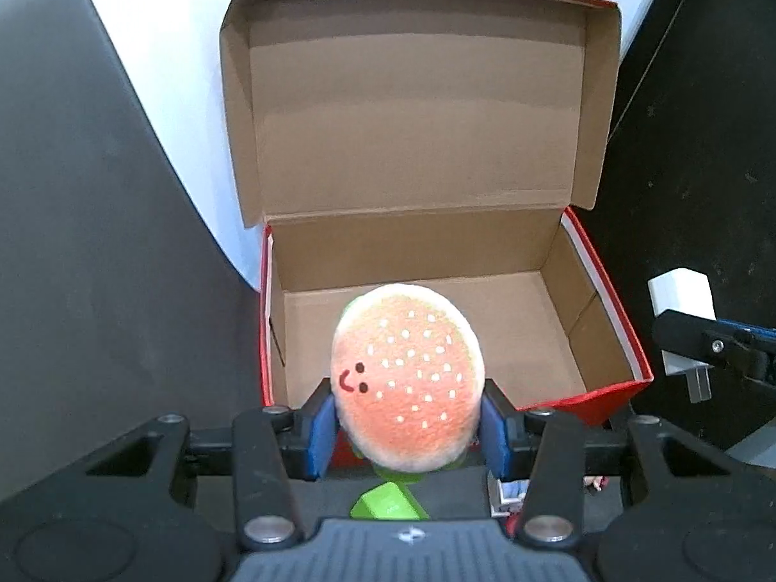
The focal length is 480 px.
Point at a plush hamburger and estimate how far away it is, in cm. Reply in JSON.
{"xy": [408, 369], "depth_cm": 12.2}
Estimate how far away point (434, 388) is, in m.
0.122
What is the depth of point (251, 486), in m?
0.070
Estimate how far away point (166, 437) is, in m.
0.082
